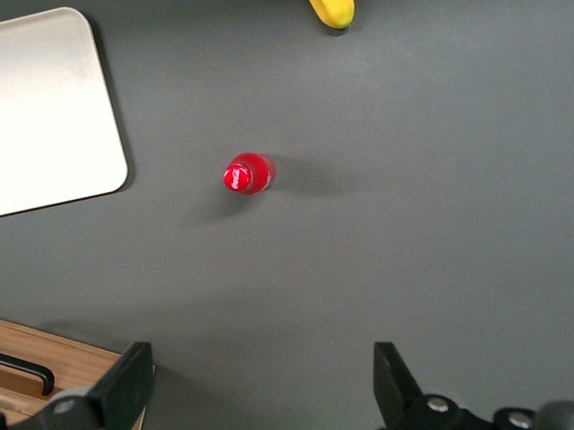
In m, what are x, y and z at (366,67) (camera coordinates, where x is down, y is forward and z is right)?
(-0.215, 0.550, 0.116)

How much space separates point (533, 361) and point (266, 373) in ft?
1.402

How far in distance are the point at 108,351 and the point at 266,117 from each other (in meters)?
0.458

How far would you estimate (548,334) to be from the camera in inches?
23.25

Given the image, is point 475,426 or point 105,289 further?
point 105,289

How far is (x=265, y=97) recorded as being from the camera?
0.558 metres

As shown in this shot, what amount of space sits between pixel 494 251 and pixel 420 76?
28.8cm

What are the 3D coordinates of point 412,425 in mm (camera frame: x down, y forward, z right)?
(49, 86, 29)

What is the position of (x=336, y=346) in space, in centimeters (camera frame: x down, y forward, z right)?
(21.2, 60.1, 7.9)

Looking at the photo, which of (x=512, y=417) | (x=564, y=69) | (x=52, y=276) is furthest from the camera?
(x=52, y=276)

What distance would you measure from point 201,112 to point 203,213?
152 millimetres

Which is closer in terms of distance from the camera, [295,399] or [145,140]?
[145,140]

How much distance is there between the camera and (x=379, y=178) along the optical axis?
0.569 metres

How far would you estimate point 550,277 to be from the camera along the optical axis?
580 millimetres

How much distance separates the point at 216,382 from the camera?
0.614 meters

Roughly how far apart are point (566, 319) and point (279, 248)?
46.4cm

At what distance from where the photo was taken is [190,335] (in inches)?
23.81

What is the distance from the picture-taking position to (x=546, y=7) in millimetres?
536

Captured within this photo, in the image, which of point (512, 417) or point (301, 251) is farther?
point (301, 251)

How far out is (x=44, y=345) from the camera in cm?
58.0

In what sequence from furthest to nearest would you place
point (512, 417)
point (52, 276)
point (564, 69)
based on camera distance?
1. point (52, 276)
2. point (564, 69)
3. point (512, 417)

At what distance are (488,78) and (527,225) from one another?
0.228 m

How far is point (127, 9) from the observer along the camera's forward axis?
54.7 cm
